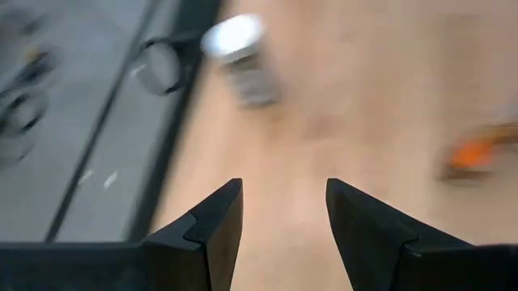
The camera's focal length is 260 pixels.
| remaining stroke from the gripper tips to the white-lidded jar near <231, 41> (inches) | 6.9 |
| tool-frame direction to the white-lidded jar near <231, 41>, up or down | up |
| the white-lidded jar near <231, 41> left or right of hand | left |
